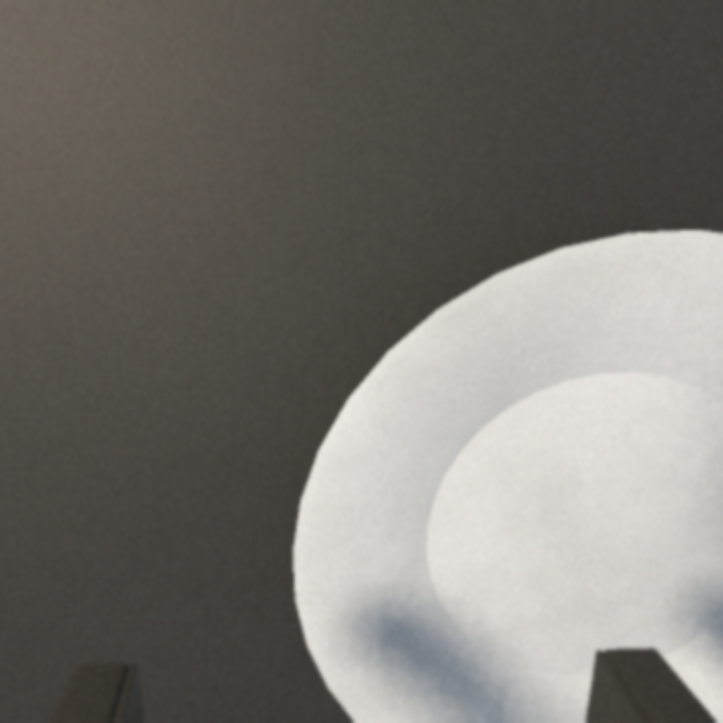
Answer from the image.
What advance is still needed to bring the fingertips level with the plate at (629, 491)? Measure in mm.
73 mm
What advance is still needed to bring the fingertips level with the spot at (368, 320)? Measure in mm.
79 mm
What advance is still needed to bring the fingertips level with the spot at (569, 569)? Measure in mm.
73 mm
